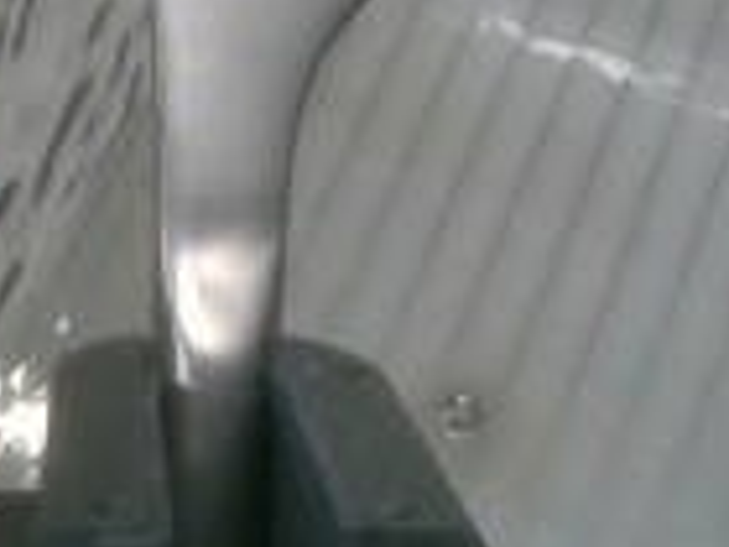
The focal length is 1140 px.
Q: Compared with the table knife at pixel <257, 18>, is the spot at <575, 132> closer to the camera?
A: no
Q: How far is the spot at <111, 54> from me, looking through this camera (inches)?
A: I'd estimate 7.1in.
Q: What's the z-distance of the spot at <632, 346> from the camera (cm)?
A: 20.4cm, roughly.
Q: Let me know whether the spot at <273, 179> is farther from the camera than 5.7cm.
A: yes
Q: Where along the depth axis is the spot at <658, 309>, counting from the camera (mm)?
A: I'd estimate 207mm.
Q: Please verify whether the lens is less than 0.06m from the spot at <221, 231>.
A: no
